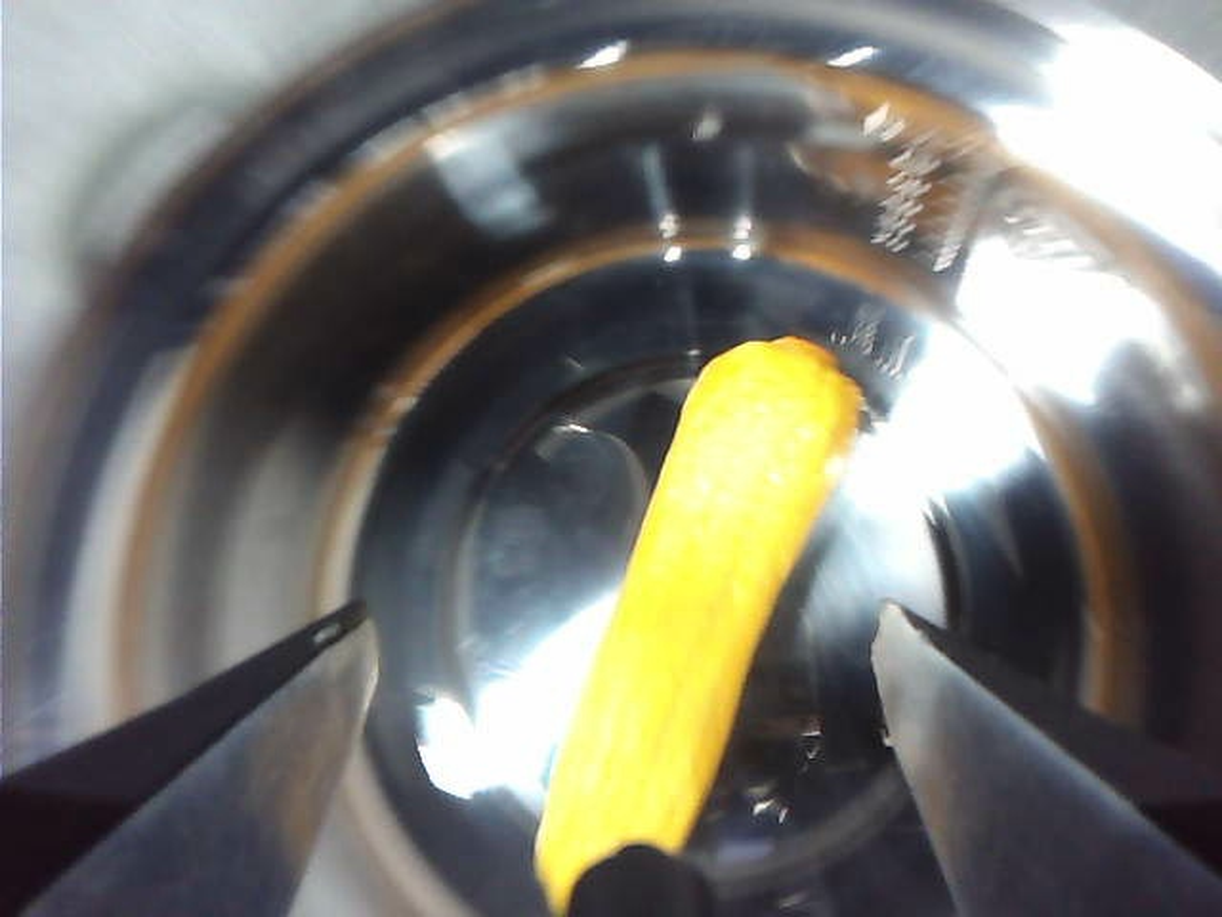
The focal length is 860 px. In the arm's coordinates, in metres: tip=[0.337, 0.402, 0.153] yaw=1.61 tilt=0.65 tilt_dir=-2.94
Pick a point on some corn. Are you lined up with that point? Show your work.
Corn: at (705, 602)
Where the gripper would land, going straight down: (648, 637)
Gap right in the picture ≈ 0.011 m
Gap up in the picture ≈ 0.007 m
Picture right, in the arm's axes = (cos(yaw), sin(yaw)) = (cos(1.61), sin(1.61)) = (-0.039, 0.999)
Picture up, in the arm's axes = (-sin(yaw), cos(yaw)) = (-0.999, -0.039)
Move = gap right * picture right + gap up * picture up = 0.011 * (-0.039, 0.999) + 0.007 * (-0.999, -0.039) = (-0.007, 0.011) m
New position = tip + move = (0.337, 0.402) + (-0.007, 0.011) = (0.330, 0.413) m
Length of the move = sqrt((-0.007)^2 + 0.011^2) = 0.013 m
Lined up (within 0.02 m)? 0.013 < 0.02, so yes
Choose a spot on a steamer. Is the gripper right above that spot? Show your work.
Steamer: at (231, 480)
Where the gripper would land, going straight down: (648, 637)
Gap right in the picture ≈ -0.088 m
Gap up in the picture ≈ 0.031 m
Picture right, in the arm's axes = (cos(yaw), sin(yaw)) = (cos(1.61), sin(1.61)) = (-0.039, 0.999)
Picture up, in the arm's axes = (-sin(yaw), cos(yaw)) = (-0.999, -0.039)
Move = gap right * picture right + gap up * picture up = -0.088 * (-0.039, 0.999) + 0.031 * (-0.999, -0.039) = (-0.028, -0.089) m
New position = tip + move = (0.337, 0.402) + (-0.028, -0.089) = (0.309, 0.313) m
Length of the move = sqrt((-0.028)^2 + (-0.089)^2) = 0.093 m
Lined up (within 0.02 m)? 0.093 >= 0.02, so no
